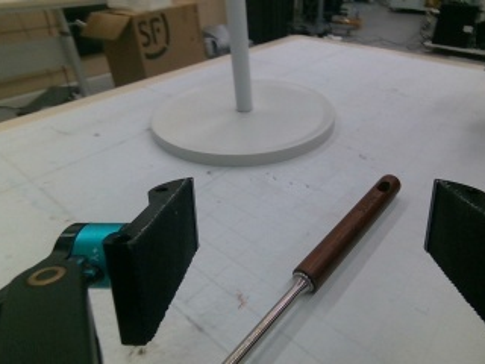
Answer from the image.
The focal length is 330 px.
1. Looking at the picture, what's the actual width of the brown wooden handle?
16 mm
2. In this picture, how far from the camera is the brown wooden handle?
202 mm
